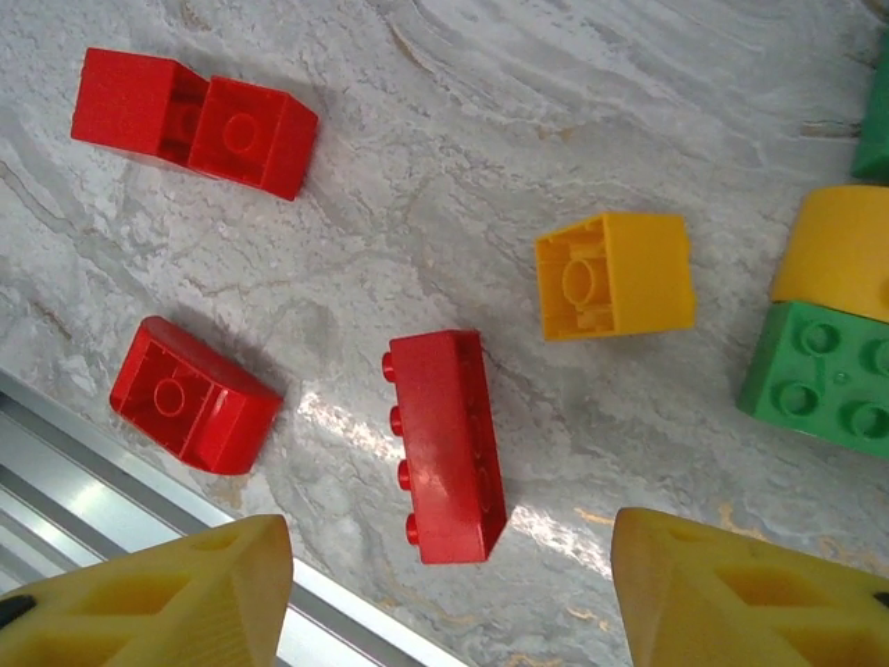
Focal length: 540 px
- Compute the real length of the long red brick located at (x=445, y=442). (Unit: cm) Answer in JSON.
- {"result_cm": 6.3}
- Do you know how wide the yellow brick located at (x=614, y=273) is? (Unit: cm) Answer in JSON.
- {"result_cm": 4.2}
- Checking: how far is the yellow brick located at (x=614, y=273) from the long red brick located at (x=445, y=442)? (Unit: cm) Answer in JSON.
- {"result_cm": 6.3}
- Along the viewing direction, how far away is the green brick located at (x=823, y=377)? (Unit: cm) Answer in JSON.
- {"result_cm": 13.4}
- Compute the depth of the yellow brick located at (x=614, y=273) in camera coordinates. (Unit: cm) Answer in JSON.
- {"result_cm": 13.7}
